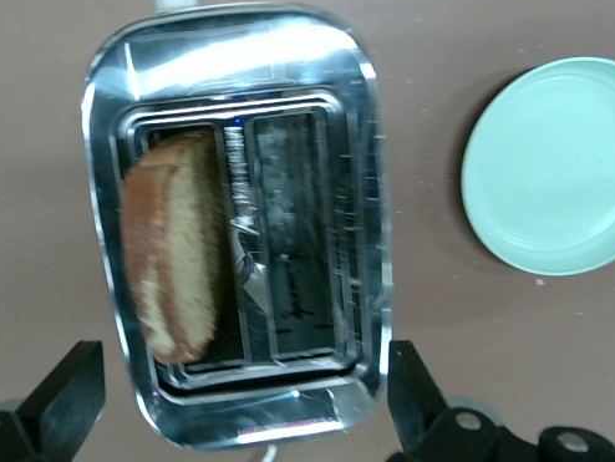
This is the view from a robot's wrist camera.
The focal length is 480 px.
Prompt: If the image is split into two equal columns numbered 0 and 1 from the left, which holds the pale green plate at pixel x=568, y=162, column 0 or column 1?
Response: column 1

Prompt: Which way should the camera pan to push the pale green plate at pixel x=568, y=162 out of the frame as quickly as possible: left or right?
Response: left

